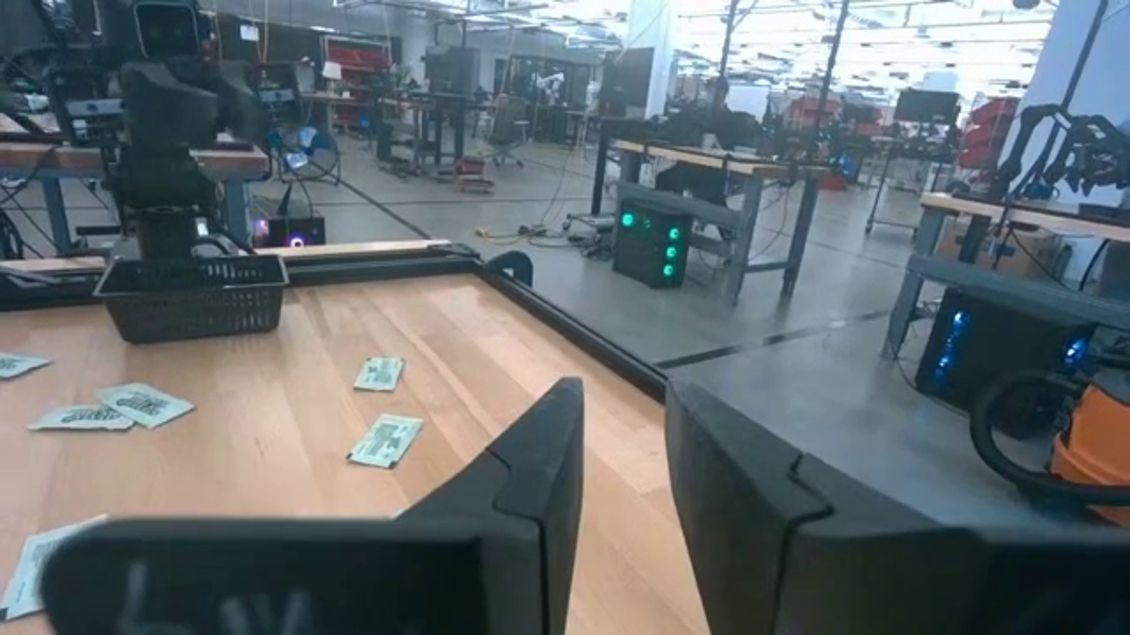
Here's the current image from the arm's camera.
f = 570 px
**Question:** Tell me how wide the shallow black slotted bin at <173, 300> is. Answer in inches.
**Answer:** 3 inches

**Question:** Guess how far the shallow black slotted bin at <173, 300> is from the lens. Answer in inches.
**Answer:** 20 inches

